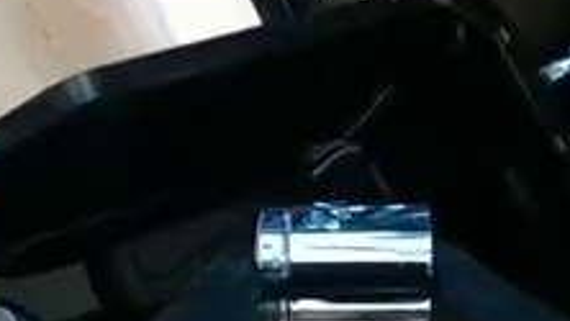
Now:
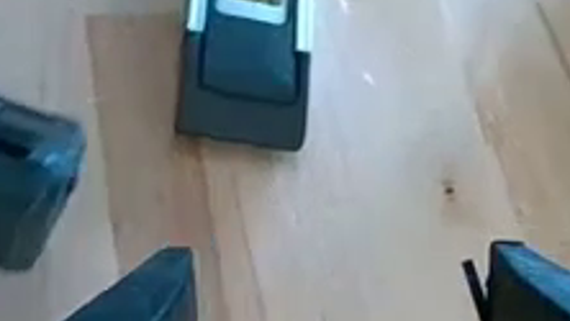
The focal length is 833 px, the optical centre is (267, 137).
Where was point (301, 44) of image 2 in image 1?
out of view
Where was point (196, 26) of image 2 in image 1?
out of view
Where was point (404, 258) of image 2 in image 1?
out of view
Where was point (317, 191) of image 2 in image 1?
out of view
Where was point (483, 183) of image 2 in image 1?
out of view
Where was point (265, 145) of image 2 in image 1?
out of view
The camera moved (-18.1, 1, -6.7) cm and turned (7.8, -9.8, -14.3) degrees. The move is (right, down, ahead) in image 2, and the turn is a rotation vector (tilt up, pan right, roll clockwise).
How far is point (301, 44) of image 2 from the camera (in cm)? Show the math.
Match in image 1: out of view, so can't triangulate
Depth by eye ≈ 26.4 cm
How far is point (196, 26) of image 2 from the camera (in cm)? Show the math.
Match in image 1: out of view, so can't triangulate
Depth by eye ≈ 25.7 cm
